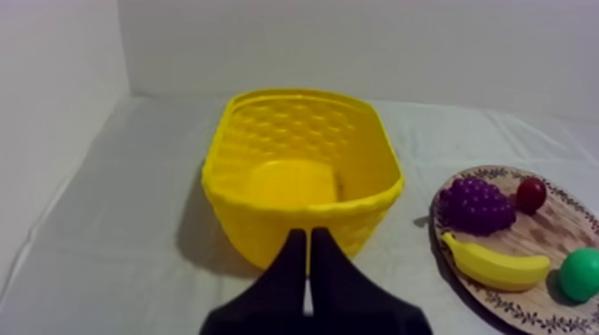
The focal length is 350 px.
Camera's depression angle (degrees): 37
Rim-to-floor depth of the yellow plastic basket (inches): 4.4
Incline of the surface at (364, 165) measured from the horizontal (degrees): 77
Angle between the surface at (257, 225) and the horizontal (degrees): 83
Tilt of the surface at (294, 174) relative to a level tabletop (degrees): 2
